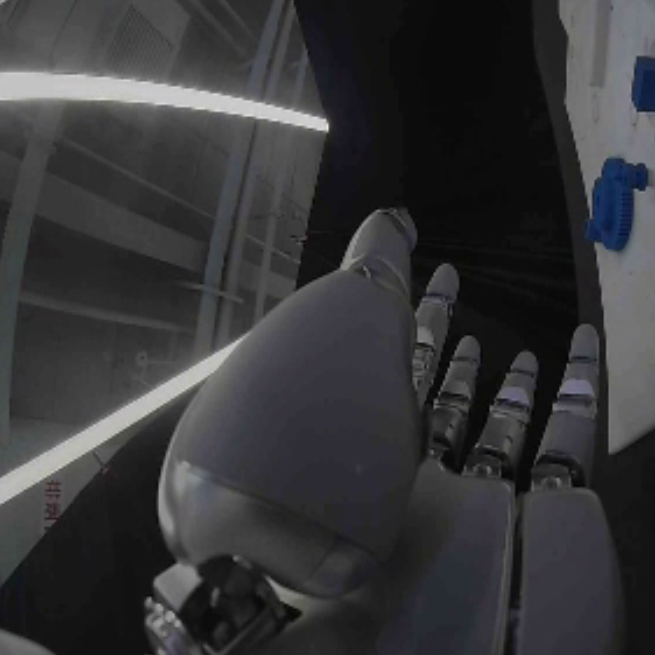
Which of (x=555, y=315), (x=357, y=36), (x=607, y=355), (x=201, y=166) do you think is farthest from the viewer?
(x=201, y=166)

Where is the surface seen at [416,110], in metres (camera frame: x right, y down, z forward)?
(0.346, -0.675, 1.074)

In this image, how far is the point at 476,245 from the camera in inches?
42.78

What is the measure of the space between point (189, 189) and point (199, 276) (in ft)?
1.639

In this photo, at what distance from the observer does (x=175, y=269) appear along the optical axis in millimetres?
2097

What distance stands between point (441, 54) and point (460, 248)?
1.928 ft

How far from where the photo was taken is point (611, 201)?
0.164m

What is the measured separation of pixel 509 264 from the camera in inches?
38.45

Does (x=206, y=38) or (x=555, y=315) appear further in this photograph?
(x=206, y=38)

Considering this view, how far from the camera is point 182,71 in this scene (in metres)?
1.847

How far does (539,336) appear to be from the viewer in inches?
30.97

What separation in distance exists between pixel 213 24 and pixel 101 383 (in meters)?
2.315

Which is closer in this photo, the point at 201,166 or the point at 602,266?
the point at 602,266

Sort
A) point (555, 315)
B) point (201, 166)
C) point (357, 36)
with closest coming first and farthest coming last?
1. point (555, 315)
2. point (357, 36)
3. point (201, 166)

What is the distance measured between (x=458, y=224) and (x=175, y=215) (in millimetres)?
1820

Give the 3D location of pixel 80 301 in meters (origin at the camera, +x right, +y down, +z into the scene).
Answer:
(-1.582, -0.068, 1.676)

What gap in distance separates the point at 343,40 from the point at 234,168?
1073 mm

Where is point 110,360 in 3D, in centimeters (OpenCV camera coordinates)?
(-156.5, 24.1, 200.2)

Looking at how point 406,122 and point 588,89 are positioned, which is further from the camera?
point 406,122

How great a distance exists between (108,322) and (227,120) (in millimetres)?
1476

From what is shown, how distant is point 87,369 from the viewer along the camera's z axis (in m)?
1.897

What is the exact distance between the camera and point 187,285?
2.119m

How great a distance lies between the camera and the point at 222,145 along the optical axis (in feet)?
6.956
